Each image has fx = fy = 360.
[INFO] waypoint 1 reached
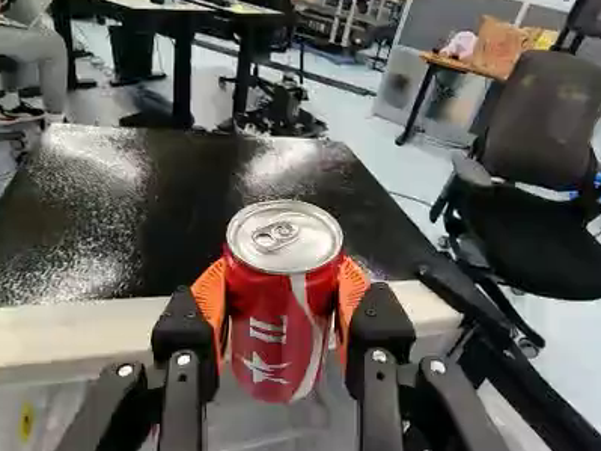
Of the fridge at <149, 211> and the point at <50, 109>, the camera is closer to the fridge at <149, 211>.
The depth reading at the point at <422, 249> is 0.43 meters.
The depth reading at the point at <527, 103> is 1.29 meters.
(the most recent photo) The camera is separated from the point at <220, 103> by 3.03 meters.
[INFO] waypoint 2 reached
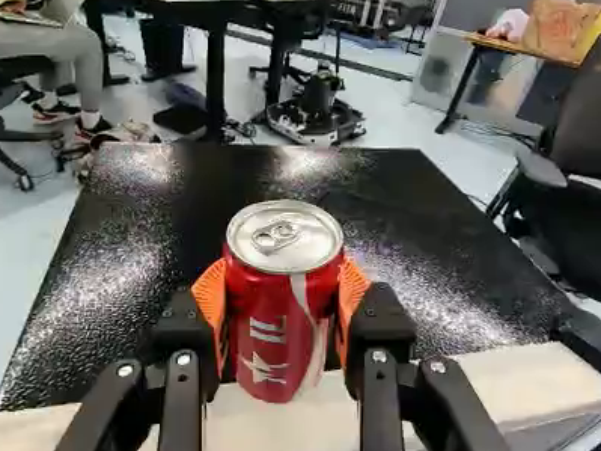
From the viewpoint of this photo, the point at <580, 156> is 1.20 meters away.
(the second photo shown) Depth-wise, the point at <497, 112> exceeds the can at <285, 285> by 2.98 meters.
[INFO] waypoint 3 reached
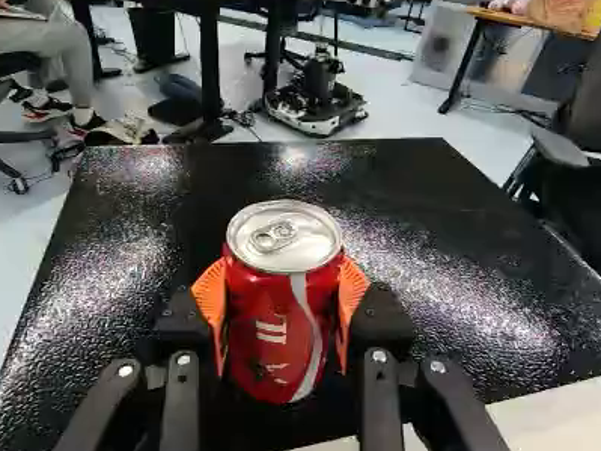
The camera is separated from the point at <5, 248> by 1.26 meters.
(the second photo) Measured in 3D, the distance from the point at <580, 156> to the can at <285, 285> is 1.41 meters.
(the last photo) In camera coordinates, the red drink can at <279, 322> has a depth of 0.17 meters.
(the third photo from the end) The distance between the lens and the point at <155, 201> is 0.39 meters.
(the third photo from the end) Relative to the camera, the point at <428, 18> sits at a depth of 3.01 meters.
